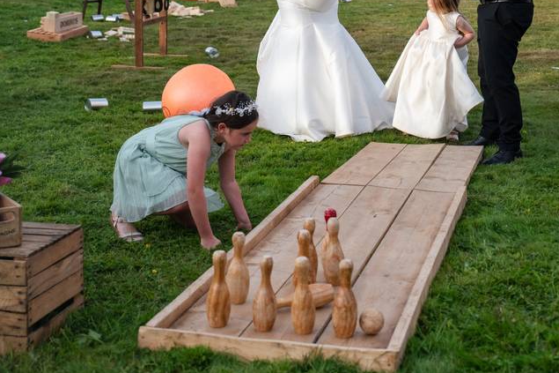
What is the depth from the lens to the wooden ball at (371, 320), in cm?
378.5
